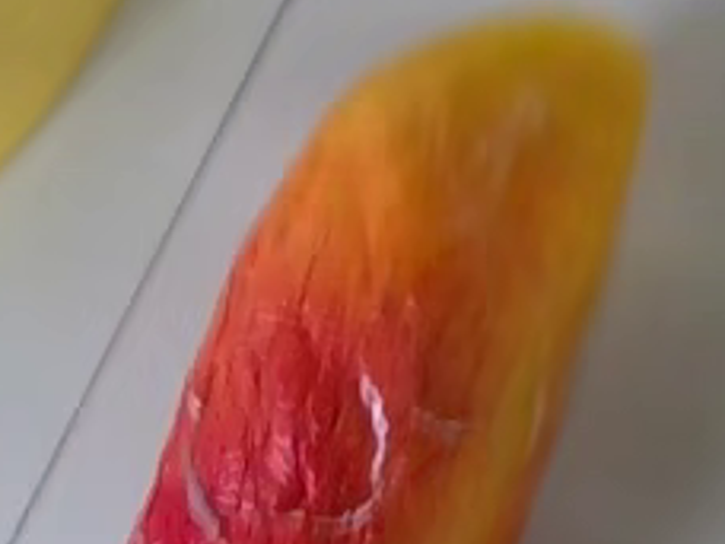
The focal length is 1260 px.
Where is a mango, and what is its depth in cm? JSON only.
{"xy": [370, 405], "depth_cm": 16.0}
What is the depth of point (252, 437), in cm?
17.0
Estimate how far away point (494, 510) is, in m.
0.166
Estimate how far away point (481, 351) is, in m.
0.161
